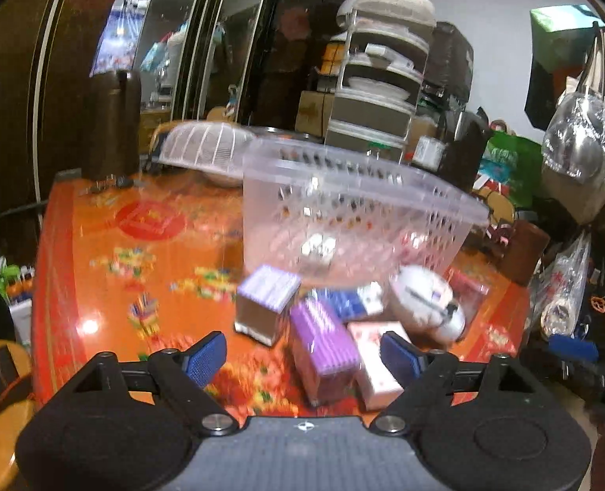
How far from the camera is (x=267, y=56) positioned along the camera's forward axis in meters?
1.19

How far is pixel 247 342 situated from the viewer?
230 mm

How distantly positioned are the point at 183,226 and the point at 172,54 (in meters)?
1.69

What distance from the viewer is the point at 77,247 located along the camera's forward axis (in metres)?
0.30

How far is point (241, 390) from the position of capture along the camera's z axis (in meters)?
0.19

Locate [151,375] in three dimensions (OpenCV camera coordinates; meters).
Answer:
(-0.051, 0.042, 0.081)

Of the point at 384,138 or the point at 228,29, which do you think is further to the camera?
the point at 228,29

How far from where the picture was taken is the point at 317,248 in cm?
29.3

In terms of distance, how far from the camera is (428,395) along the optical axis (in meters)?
0.07

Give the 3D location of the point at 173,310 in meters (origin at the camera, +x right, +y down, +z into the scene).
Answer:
(-0.118, 0.058, 0.246)

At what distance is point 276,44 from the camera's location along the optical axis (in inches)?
46.65

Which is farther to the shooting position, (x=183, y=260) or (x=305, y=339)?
(x=183, y=260)

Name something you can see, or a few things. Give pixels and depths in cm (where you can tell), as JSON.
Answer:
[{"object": "white dome cover", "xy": [209, 145], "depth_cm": 48.3}, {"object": "clear perforated plastic basket", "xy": [342, 210]}, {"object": "silver-sided box", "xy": [266, 305], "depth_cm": 21.4}, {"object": "blue box", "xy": [348, 301], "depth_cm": 25.5}, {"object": "pink-white box", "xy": [376, 367]}, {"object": "purple box", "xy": [323, 348], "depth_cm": 18.2}]

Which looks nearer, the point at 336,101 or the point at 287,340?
the point at 287,340

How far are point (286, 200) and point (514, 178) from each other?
1.12 m

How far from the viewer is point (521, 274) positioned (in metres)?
0.46

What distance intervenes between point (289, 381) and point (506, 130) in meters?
1.48

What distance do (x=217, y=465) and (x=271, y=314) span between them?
173 mm
